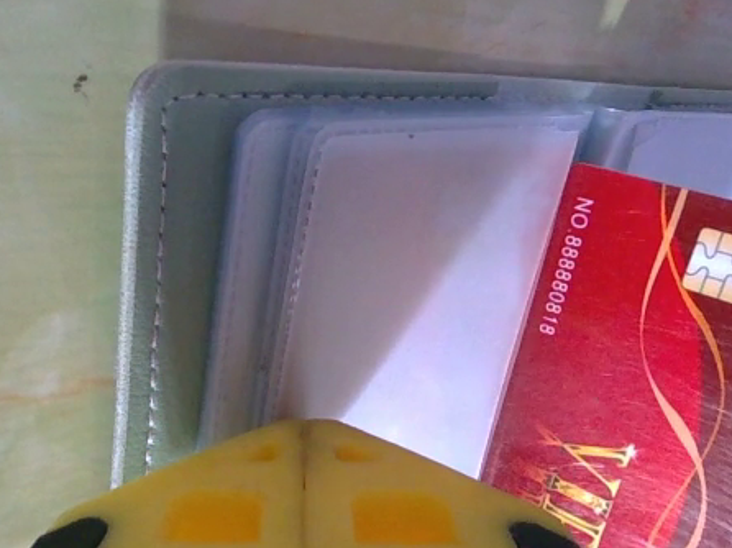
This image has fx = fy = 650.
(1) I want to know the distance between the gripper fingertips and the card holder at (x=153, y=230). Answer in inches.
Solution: It measures 1.5 in.
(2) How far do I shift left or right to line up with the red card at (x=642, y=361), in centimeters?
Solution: Estimate: 5.6 cm to the right.
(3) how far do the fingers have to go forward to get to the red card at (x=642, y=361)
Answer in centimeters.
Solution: Around 1.3 cm to go.
